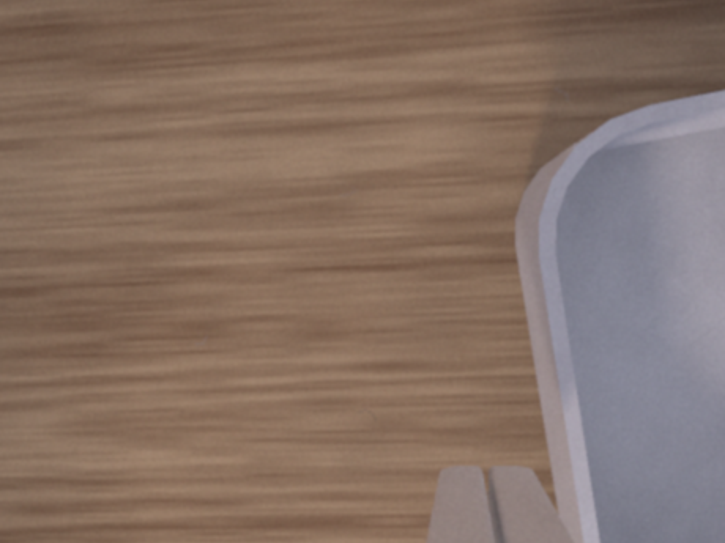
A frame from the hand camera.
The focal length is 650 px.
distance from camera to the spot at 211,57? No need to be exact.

14 centimetres

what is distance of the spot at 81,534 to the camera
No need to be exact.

15 centimetres

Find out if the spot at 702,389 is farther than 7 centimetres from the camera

Yes

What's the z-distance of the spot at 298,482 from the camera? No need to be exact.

14 centimetres

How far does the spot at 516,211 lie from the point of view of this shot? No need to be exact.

13 centimetres

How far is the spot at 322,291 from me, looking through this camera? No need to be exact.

14 centimetres

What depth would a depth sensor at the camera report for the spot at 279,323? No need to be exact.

14 centimetres

